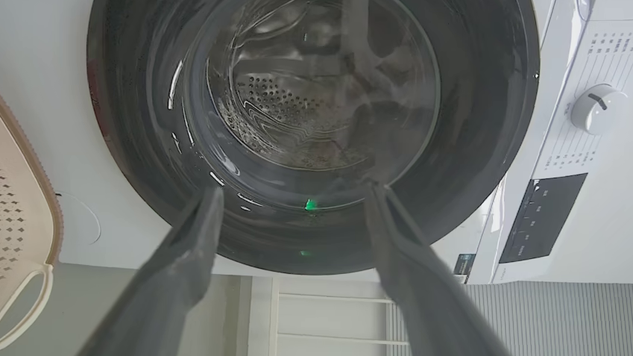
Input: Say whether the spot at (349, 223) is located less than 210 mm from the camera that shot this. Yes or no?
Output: No
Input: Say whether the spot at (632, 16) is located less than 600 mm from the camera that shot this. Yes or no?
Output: Yes
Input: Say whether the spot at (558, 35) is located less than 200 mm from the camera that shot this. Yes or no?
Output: No
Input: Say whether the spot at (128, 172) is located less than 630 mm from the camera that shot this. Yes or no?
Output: Yes
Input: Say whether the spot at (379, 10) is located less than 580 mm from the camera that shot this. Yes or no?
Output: Yes
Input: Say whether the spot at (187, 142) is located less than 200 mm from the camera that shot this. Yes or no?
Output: No
